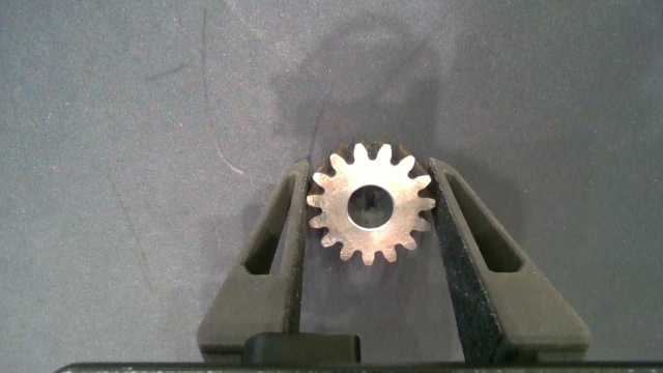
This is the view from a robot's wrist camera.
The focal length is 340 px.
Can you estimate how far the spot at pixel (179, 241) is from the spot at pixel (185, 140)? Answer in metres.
0.046 meters

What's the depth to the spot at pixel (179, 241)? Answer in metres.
0.148 meters

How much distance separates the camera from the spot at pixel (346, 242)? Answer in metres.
0.117 meters

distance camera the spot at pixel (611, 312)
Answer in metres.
0.143 meters

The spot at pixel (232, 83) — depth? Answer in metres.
0.127 meters

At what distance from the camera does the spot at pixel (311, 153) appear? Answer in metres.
0.131 meters

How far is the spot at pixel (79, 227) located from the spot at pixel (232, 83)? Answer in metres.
0.098 meters

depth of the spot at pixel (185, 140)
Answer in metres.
0.134 meters

